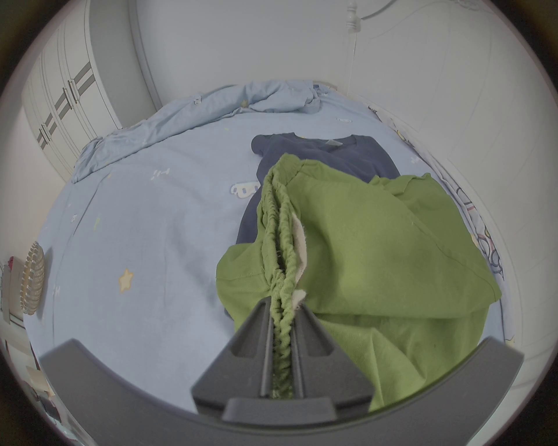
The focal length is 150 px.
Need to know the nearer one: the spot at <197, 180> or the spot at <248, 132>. The spot at <197, 180>
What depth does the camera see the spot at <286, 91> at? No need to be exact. 416 millimeters
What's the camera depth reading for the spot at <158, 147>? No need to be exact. 360 millimeters
